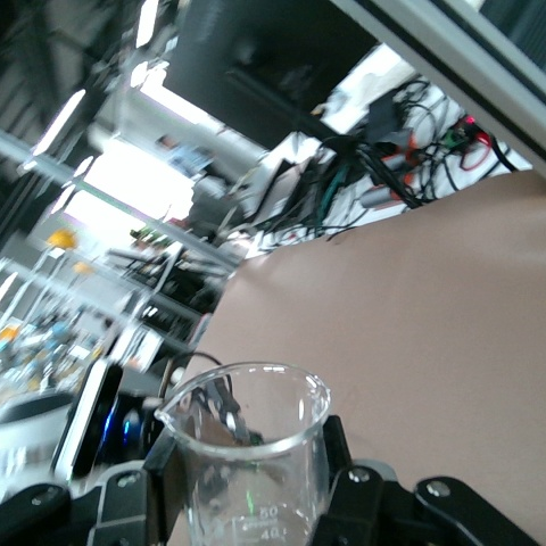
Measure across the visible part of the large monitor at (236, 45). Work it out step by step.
True span ≈ 31.5 cm
Edges: (182, 21), (331, 89)
Span in pixels = sqrt((331 - 182)^2 + (89 - 21)^2) = 164 px
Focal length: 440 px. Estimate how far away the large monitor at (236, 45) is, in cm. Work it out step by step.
Distance from the camera = focal length * true span / span in pixels = 440 * 31.5 / 164 = 84.5 cm
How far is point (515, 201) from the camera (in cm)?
45.2
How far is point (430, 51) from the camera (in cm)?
30.5
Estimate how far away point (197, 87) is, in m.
0.983
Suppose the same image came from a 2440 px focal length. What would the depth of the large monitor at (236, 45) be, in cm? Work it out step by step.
Distance from the camera = focal length * true span / span in pixels = 2440 * 31.5 / 164 = 468.7 cm
